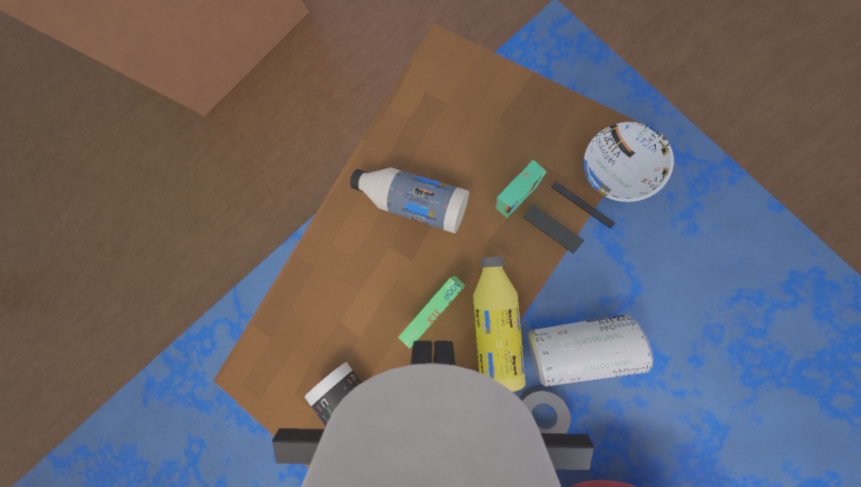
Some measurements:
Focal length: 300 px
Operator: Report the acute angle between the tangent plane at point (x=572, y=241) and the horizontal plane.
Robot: 0°
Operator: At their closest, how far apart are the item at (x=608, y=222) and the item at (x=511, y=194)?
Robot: 20 millimeters
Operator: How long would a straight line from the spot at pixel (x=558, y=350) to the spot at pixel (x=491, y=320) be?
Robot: 81 millimeters
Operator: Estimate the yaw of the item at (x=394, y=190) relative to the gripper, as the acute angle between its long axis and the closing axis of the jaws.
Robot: 19°
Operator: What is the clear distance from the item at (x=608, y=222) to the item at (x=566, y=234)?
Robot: 34 millimeters
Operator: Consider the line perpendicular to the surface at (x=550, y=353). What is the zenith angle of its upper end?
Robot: 21°
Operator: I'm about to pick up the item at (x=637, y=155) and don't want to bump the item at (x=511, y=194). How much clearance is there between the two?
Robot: 58 millimeters
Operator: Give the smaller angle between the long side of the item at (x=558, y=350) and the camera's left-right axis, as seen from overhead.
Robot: 12°
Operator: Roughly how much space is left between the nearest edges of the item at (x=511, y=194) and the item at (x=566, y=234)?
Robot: 13 millimeters
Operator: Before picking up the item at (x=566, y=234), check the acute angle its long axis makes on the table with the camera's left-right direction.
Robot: 39°
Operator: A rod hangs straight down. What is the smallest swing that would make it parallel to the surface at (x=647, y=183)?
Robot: 49°
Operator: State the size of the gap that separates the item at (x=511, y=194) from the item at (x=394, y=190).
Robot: 41 millimeters
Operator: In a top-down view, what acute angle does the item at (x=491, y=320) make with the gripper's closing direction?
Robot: 85°
